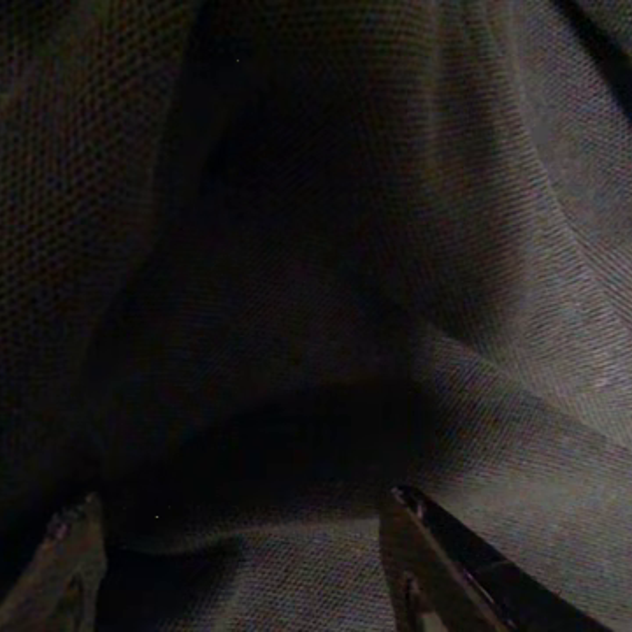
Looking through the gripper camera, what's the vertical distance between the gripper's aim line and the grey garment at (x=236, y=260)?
3.9 cm up
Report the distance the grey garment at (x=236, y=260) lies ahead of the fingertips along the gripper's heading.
1.9 cm
